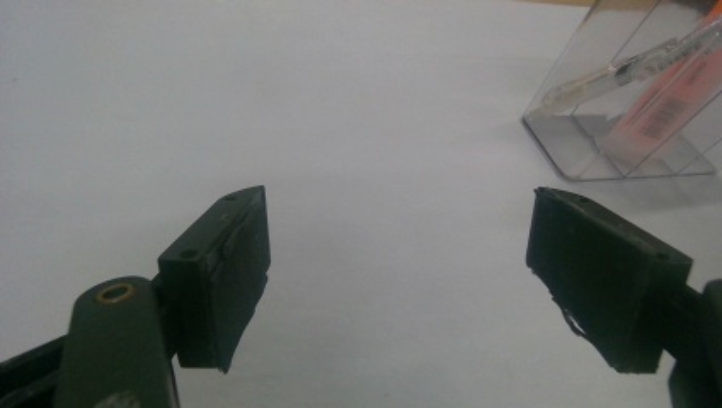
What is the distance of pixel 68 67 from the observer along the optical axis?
0.196 metres

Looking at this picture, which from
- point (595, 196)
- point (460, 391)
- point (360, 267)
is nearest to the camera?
point (460, 391)

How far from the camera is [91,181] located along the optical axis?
6.07 inches

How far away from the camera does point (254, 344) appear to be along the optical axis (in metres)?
0.124

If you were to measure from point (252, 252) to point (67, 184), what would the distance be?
0.382ft

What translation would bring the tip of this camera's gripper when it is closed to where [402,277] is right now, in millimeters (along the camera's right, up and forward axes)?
(7, -24, 38)

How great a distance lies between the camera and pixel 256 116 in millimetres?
196

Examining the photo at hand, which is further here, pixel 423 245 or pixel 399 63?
pixel 399 63

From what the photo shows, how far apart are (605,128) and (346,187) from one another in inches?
5.27

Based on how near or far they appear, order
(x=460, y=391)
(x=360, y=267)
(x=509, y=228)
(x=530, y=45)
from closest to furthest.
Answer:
1. (x=460, y=391)
2. (x=360, y=267)
3. (x=509, y=228)
4. (x=530, y=45)

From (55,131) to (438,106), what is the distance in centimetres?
20.2

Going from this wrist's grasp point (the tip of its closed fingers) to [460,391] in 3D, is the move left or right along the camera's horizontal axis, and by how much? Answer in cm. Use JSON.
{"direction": "right", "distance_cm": 2.4}

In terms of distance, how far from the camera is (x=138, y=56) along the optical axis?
21.2cm

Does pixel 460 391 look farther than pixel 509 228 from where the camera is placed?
No

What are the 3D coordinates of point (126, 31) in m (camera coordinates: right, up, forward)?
(-0.143, 0.106, 0.225)

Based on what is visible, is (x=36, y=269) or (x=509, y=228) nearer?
(x=36, y=269)

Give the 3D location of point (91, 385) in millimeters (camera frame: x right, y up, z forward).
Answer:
(-34, -23, 46)

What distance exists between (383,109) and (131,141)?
5.24 inches

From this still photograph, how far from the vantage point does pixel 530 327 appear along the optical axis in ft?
0.478

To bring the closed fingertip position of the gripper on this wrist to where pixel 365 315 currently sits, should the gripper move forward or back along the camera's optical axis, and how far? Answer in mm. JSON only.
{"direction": "forward", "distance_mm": 25}

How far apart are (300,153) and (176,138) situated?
60 millimetres

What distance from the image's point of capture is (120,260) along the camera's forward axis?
0.442ft

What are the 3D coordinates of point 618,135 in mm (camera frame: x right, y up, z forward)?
(129, 34, 182)

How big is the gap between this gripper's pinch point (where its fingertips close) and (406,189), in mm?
72

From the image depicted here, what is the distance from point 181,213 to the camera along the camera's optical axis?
0.152 m

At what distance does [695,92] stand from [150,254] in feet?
0.804

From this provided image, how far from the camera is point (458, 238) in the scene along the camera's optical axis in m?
0.168
